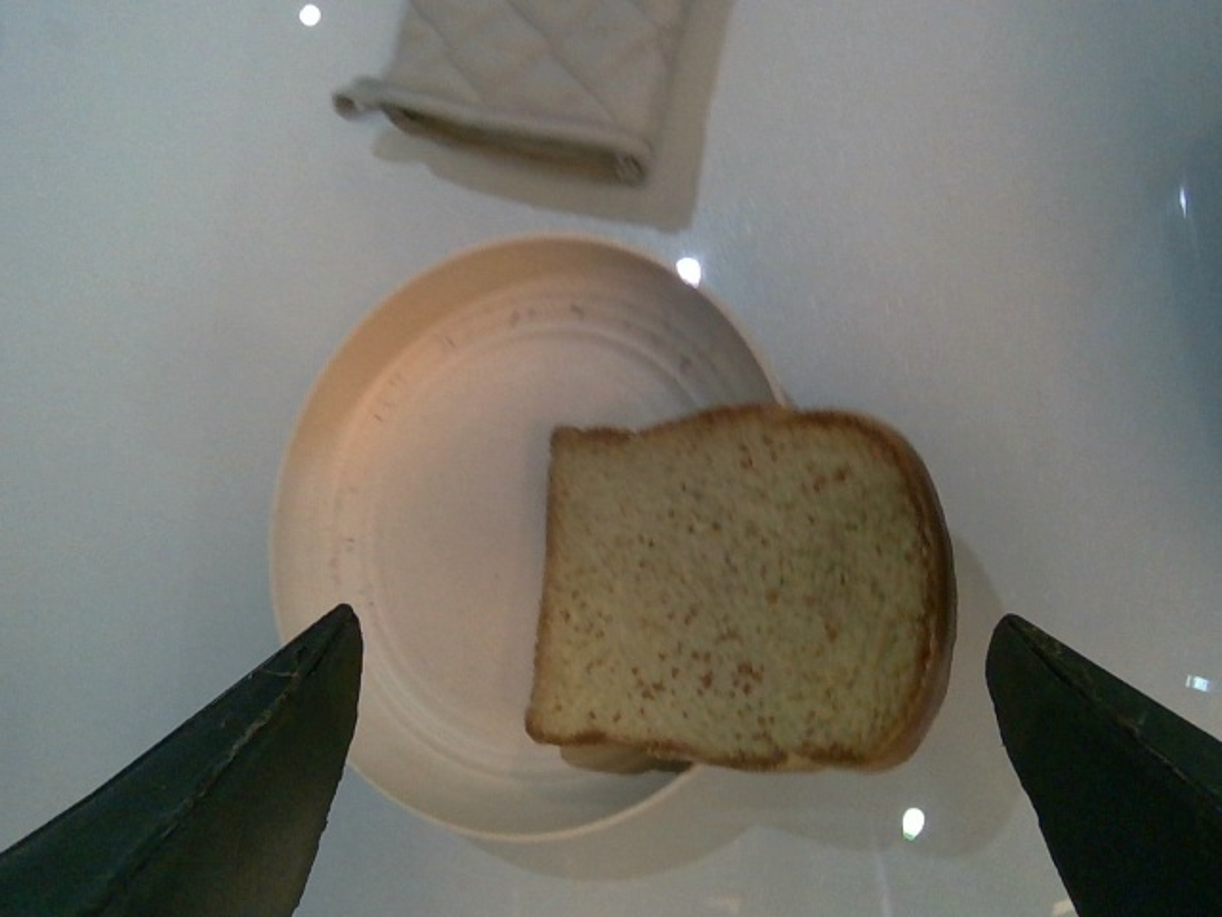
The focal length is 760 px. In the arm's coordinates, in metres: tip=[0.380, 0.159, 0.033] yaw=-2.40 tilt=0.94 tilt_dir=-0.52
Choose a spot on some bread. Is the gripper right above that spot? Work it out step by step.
Bread: pixel (749, 606)
Spot straight below the gripper: (807, 695)
Error right in the picture: about -0.015 m
Error up in the picture: about 0.026 m
Picture right, in the arm's axes = (cos(yaw), sin(yaw)) = (cos(-2.40), sin(-2.40)) = (-0.737, -0.675)
Picture up, in the arm's axes = (-sin(yaw), cos(yaw)) = (0.675, -0.737)
Move = error right * picture right + error up * picture up = -0.015 * (-0.737, -0.675) + 0.026 * (0.675, -0.737) = (0.029, -0.009) m
New position = tip + move = (0.380, 0.159) + (0.029, -0.009) = (0.409, 0.150) m
Length of the move = sqrt(0.029^2 + (-0.009)^2) = 0.030 m
Lined up (within 0.02 m)? 0.030 >= 0.02, so no
